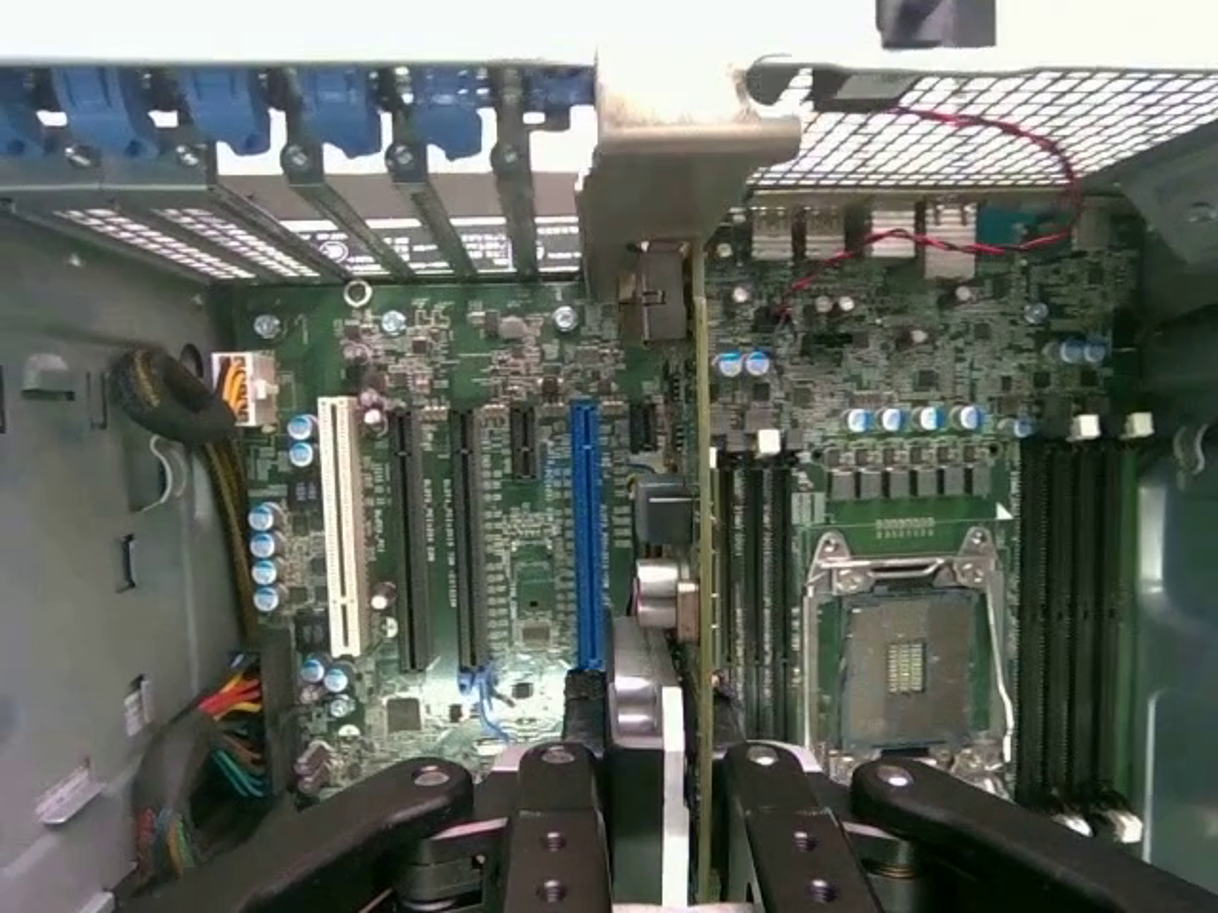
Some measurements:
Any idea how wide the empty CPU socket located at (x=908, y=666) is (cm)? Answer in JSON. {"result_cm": 5.4}
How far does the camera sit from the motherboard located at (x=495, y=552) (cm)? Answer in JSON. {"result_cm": 26.1}
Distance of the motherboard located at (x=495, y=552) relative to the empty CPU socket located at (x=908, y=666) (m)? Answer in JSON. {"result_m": 0.156}
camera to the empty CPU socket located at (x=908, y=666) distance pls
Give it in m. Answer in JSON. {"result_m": 0.274}
